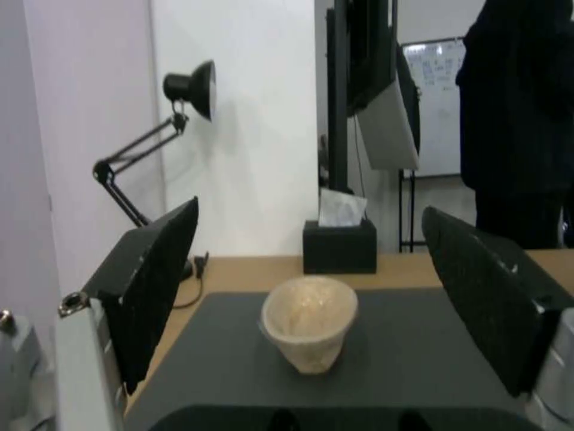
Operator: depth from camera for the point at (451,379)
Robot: Somewhere near 17 in.
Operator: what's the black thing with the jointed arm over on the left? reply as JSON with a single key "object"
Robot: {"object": "desk lamp"}
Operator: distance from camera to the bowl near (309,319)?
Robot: The bowl near (309,319) sits about 21 in away.
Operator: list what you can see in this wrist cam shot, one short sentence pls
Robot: There's a pale bowl on a dark mat, a black tissue box, a black desk lamp, a whiteboard, a dark figure or garment at the right, and two black gripper fingers.
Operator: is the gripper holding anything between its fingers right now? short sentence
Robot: No, the fingers are open with nothing gripped between them.
